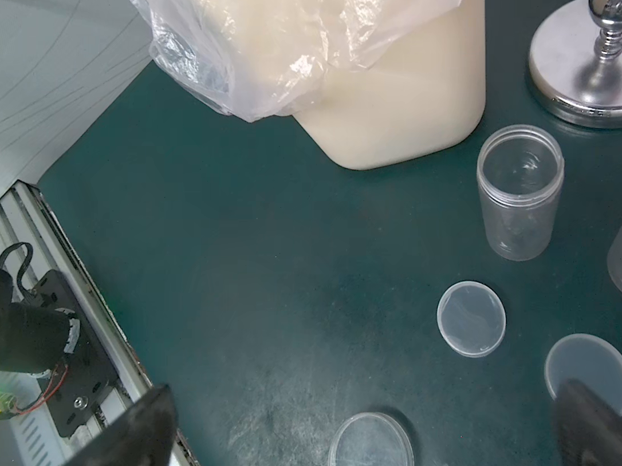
Q1. Could you estimate how far the lid is from the fingertips of the gripper?
A1. approximately 10.4 inches

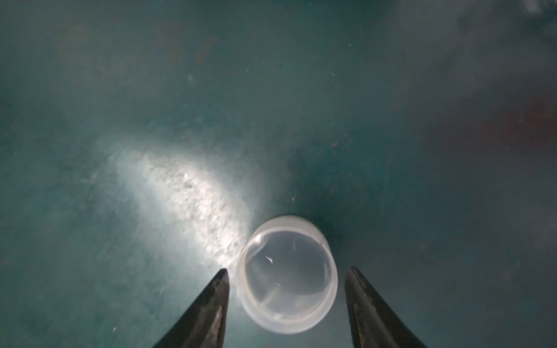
Q2. Could you estimate how far the lid located at x=289, y=295 is from the fingertips of the gripper?
A2. approximately 1.1 inches

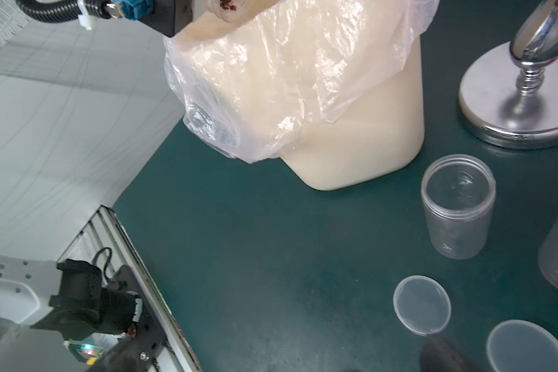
Q3. Could you estimate how far the bin located at x=368, y=149 is from the fingertips of the gripper?
A3. approximately 11.1 inches

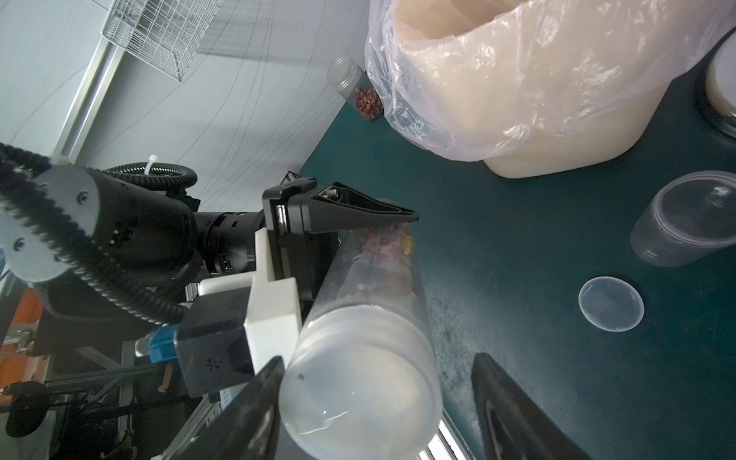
Q4. Could you estimate how far the tall jar is from the fingertips of the gripper?
A4. approximately 1.1 inches

